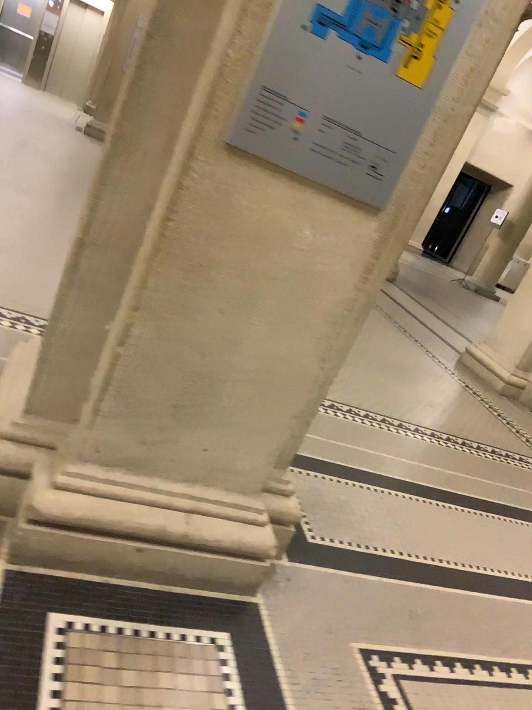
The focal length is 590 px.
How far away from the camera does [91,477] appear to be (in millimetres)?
1564

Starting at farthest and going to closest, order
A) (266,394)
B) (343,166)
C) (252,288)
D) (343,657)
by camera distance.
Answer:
(343,657) → (266,394) → (252,288) → (343,166)

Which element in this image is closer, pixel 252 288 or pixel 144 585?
pixel 252 288

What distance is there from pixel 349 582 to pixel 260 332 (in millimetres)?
1046

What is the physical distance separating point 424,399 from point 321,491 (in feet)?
6.69

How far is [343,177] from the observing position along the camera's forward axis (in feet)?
4.55

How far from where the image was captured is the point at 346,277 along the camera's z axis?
4.96 ft

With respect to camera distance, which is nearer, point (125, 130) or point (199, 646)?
point (125, 130)

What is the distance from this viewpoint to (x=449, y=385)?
16.4ft

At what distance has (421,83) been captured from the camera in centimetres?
133

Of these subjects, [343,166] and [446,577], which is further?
[446,577]

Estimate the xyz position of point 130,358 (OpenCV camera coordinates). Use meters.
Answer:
(-0.34, 0.03, 1.48)

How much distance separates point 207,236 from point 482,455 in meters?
2.95

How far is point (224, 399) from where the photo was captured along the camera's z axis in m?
1.59

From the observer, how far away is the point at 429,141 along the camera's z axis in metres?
1.39

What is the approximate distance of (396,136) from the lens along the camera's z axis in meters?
1.37

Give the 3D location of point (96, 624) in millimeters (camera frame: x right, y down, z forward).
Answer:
(-417, 684, 1461)

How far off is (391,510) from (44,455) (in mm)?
1616

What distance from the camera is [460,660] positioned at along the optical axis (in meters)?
1.91

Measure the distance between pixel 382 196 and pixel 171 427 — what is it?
80 cm

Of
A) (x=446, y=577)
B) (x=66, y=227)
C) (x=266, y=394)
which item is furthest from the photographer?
(x=66, y=227)

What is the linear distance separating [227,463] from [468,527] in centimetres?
162

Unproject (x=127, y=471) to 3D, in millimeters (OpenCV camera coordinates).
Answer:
(-376, 339, 1612)
